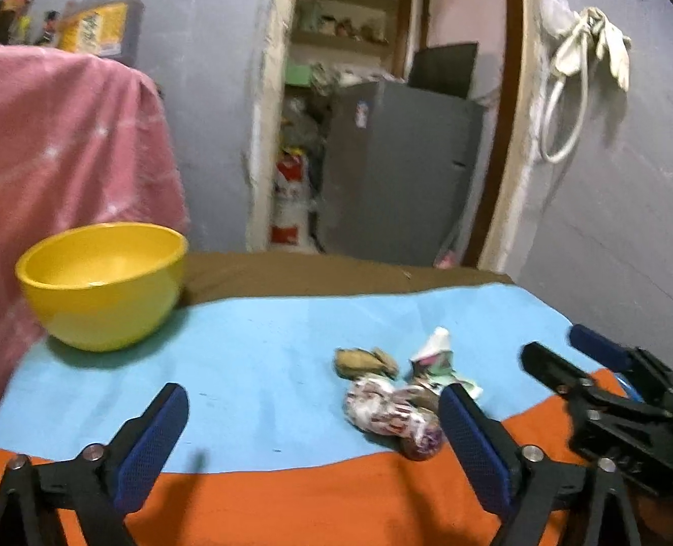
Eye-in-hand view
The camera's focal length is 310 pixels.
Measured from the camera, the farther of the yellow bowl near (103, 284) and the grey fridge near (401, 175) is the grey fridge.
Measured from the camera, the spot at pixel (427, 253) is 128 centimeters away.
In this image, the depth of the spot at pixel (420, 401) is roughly 15 centimeters.
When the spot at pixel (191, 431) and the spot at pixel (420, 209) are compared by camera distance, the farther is the spot at pixel (420, 209).
